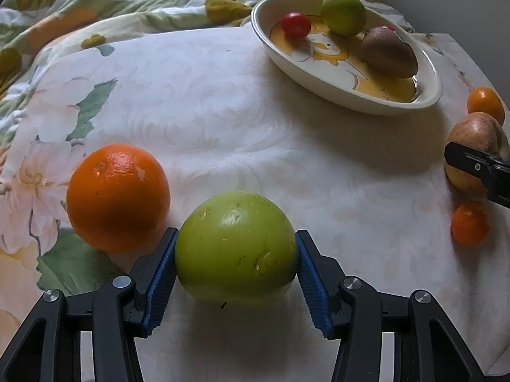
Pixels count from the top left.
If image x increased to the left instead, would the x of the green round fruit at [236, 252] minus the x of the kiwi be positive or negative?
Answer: positive
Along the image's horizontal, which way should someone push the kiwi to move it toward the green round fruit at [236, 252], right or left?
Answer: left
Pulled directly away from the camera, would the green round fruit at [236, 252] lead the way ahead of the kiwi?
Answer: no
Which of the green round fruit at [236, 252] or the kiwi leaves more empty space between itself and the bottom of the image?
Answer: the kiwi
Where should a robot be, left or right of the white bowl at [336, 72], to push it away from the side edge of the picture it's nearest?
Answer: right
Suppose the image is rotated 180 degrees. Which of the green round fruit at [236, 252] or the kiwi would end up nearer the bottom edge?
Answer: the kiwi
